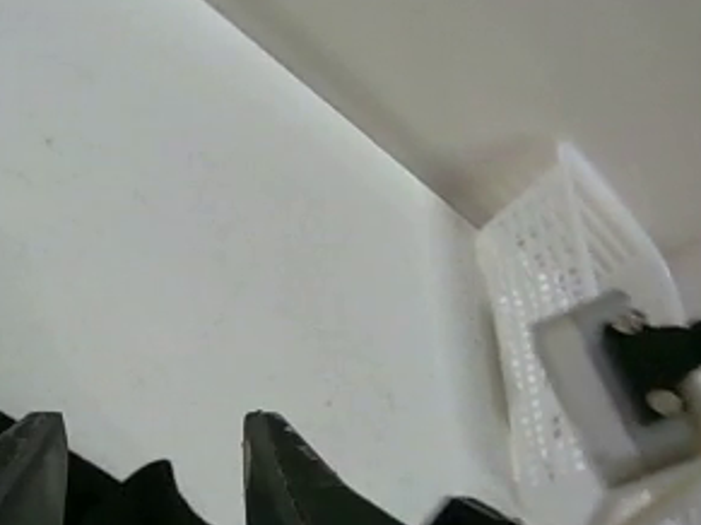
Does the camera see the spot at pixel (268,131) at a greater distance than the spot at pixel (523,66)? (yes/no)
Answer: No
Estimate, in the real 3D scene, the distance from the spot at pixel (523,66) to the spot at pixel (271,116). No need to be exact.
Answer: ~22 cm
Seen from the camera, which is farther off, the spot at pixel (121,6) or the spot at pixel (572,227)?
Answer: The spot at pixel (572,227)
